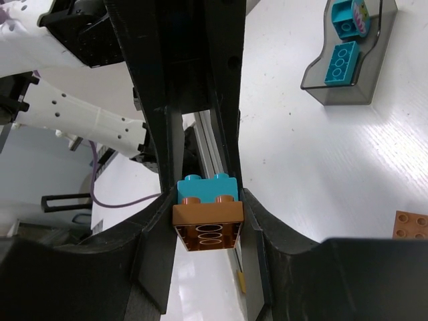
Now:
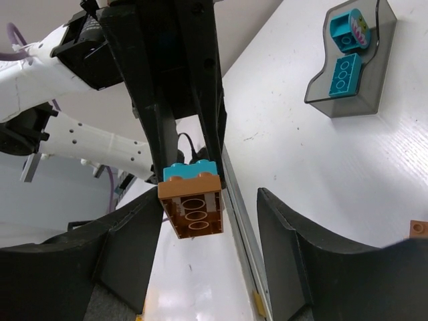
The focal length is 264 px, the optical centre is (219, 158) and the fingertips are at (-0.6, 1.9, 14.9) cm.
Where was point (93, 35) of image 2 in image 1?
[91, 7]
